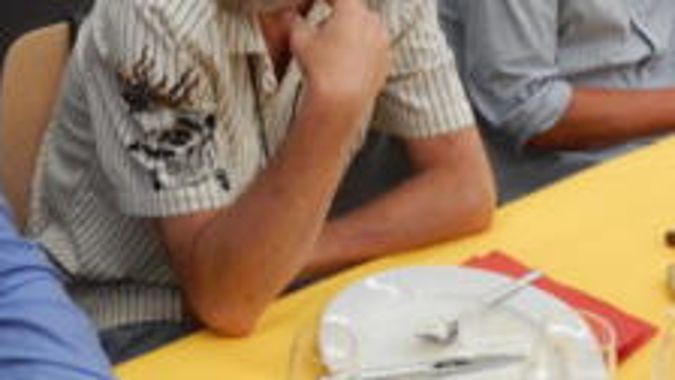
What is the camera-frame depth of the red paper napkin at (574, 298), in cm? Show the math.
Edge pixels: (489, 251), (642, 347)
Actual span across the line of sight ≈ 22.8 cm
Span in pixels = √((642 - 489)² + (347 - 251)²) = 181 px
Focal length ≈ 1130 px
Depth = focal length × actual span / span in pixels = 1130 × 22.8 / 181 = 142.3 cm
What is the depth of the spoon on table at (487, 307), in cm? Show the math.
Edge pixels: (427, 344), (540, 272)
Actual span across the line of sight ≈ 16.3 cm
Span in pixels = √((540 - 427)² + (344 - 272)²) = 134 px
Depth = focal length × actual span / span in pixels = 1130 × 16.3 / 134 = 137.5 cm
